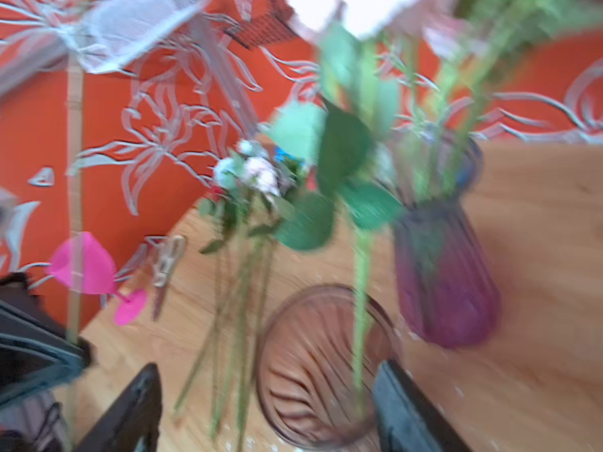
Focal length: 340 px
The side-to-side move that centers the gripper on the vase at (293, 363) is 15 millimetres right.
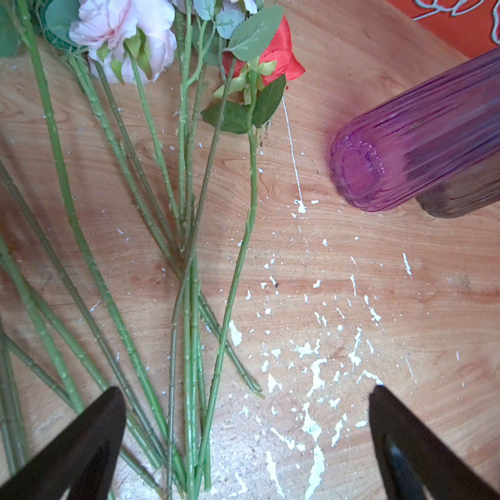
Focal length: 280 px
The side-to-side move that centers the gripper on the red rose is 33 millimetres right.
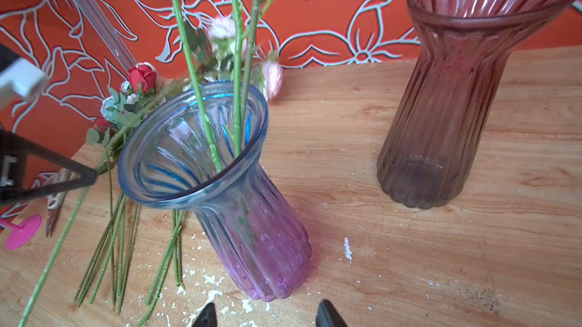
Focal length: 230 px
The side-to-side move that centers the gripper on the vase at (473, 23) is 129 millimetres right.
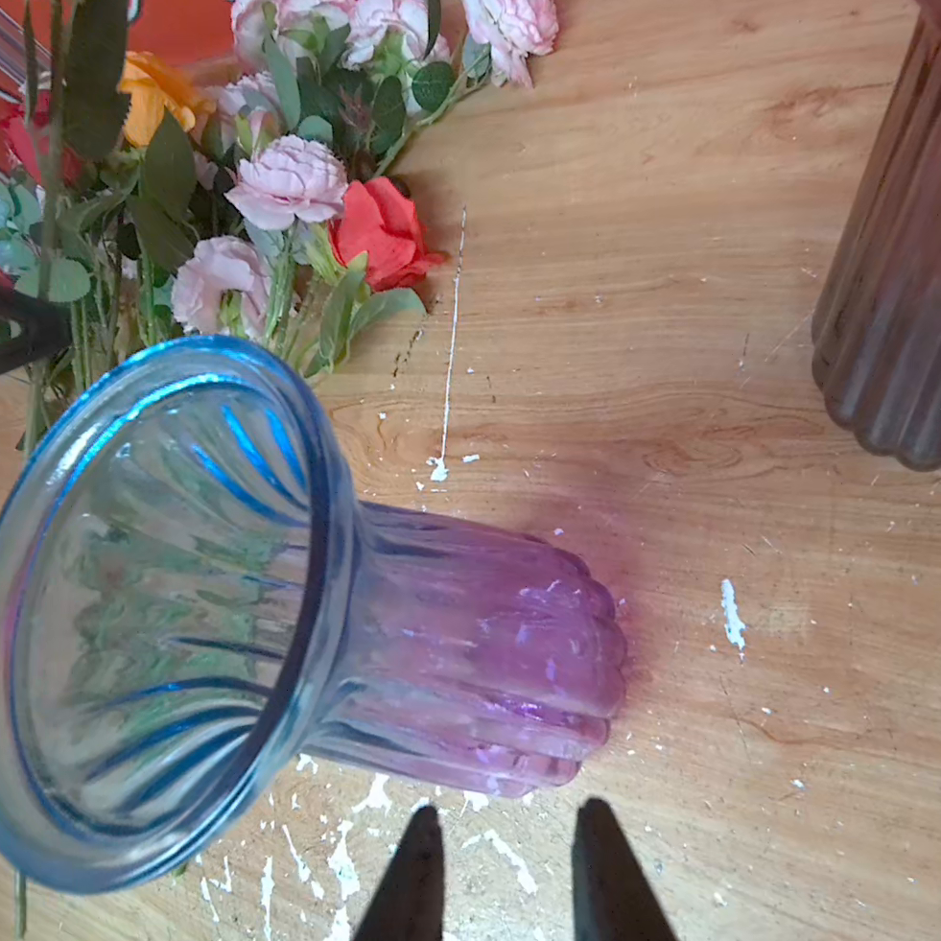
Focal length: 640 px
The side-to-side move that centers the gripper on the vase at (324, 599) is 34 millimetres left.
